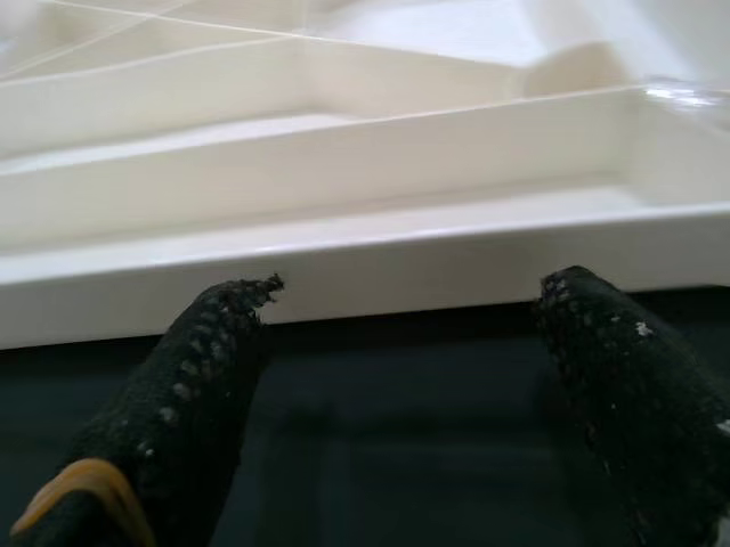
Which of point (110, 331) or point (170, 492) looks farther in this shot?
point (110, 331)

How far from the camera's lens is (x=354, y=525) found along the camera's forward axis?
0.316 feet

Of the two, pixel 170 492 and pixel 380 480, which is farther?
pixel 380 480

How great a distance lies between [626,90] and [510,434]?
10.3 centimetres

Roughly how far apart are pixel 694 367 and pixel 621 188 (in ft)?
0.323

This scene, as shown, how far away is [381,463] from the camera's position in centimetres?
10.4

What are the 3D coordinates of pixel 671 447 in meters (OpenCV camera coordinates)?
(0.040, 0.023, 0.060)

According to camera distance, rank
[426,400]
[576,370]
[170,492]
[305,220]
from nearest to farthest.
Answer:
1. [170,492]
2. [576,370]
3. [426,400]
4. [305,220]

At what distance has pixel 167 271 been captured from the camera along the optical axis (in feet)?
0.349

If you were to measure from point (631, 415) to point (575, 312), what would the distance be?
20mm

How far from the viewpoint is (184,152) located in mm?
153

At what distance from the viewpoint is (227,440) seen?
72 millimetres

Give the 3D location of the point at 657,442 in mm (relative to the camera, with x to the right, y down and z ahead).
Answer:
(39, 23, 62)

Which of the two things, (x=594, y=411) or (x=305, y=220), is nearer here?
(x=594, y=411)

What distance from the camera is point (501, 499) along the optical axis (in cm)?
10.0

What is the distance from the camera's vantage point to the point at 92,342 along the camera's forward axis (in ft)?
0.444

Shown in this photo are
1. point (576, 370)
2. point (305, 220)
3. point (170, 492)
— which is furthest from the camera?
point (305, 220)

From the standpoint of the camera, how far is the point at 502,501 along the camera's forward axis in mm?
100

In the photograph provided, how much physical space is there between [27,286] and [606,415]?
0.130 meters

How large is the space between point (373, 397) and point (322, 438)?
16 millimetres

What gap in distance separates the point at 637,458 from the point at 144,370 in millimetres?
72

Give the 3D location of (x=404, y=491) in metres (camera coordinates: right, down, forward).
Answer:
(0.009, 0.048, 0.101)

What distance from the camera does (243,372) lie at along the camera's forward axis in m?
0.079
